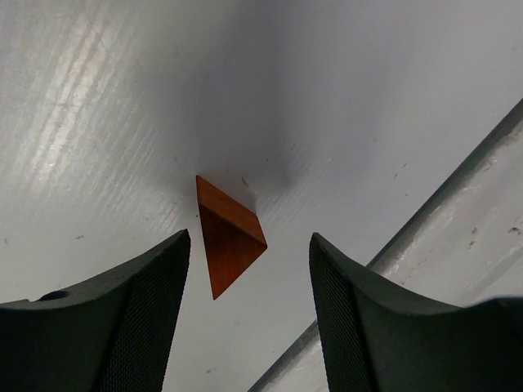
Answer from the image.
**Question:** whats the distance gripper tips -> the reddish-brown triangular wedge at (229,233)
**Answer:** 0.4 inches

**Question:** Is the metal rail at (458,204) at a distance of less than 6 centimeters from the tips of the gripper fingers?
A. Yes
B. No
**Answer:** B

